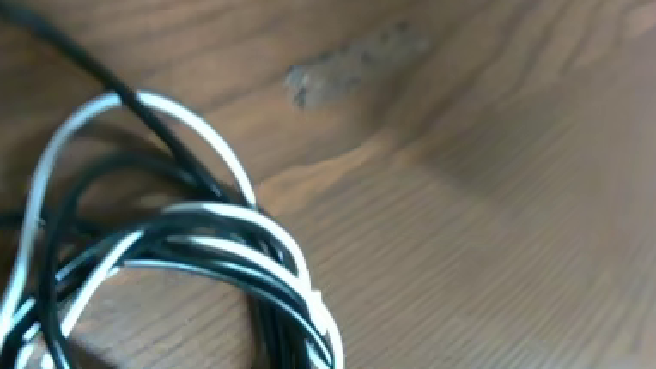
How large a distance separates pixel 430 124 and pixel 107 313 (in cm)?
16.3

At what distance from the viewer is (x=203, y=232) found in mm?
164

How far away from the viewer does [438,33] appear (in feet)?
0.875

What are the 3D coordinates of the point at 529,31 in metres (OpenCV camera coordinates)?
(0.105, -0.081, 0.315)

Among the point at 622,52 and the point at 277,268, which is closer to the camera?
the point at 277,268

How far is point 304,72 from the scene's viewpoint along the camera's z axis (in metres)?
0.215

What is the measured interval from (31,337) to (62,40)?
0.084 m

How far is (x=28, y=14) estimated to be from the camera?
15.0 cm

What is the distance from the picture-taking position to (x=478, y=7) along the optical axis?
0.940ft

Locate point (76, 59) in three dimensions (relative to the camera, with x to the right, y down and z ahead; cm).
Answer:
(-7.4, -3.7, 15.7)

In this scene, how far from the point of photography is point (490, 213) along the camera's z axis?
28.3 cm

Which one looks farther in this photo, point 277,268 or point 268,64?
point 268,64

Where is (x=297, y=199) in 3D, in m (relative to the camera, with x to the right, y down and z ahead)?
(-0.012, 0.006, 0.209)

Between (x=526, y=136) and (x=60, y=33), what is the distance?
0.769 feet

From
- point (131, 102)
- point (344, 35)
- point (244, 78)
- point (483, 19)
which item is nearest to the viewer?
point (131, 102)

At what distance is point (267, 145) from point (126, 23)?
6.3 cm

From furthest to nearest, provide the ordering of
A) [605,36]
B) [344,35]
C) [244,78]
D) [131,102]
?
[605,36] → [344,35] → [244,78] → [131,102]

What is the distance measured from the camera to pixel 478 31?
28.6cm

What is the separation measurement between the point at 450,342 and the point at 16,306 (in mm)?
188

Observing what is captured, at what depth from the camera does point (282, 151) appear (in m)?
0.206

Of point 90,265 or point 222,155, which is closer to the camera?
point 90,265

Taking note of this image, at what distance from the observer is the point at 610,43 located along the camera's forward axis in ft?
1.215

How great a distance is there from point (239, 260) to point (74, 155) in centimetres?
5.8
